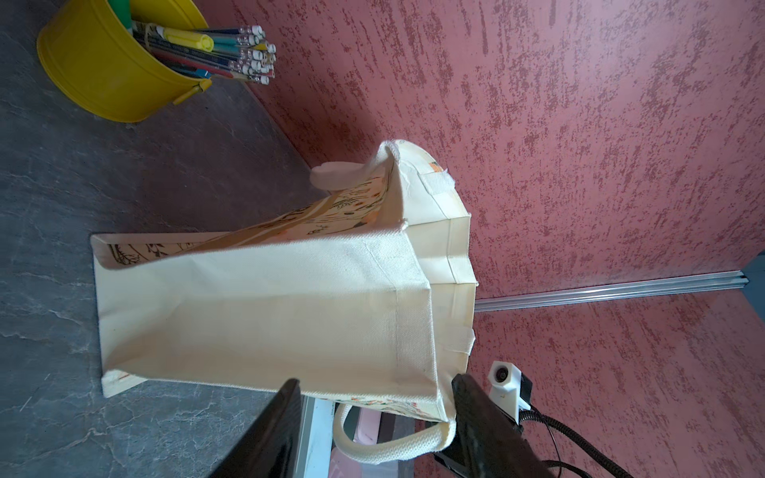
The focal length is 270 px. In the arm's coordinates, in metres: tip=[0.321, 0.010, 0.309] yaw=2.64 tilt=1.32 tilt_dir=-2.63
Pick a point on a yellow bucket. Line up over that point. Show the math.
Yellow bucket: at (99, 67)
Spot straight below the gripper: (39, 392)
Gap right in the image: about -0.080 m (as if seen from straight overhead; perspective puts the point's pixel right of the landing spot)
Gap up in the image: about 0.232 m
Image right, in the arm's axes = (cos(yaw), sin(yaw)) = (cos(2.64), sin(2.64)) = (-0.877, 0.481)
Image up, in the arm's axes = (-sin(yaw), cos(yaw)) = (-0.481, -0.877)
Move = gap right * image right + gap up * image up = -0.080 * (-0.877, 0.481) + 0.232 * (-0.481, -0.877) = (-0.041, -0.242) m
Goal = tip + move = (0.321, 0.010) + (-0.041, -0.242) = (0.280, -0.232) m
Distance to move = sqrt((-0.041)^2 + (-0.242)^2) = 0.245 m
Lined up before moving (within 0.02 m)? 0.245 >= 0.02, so no
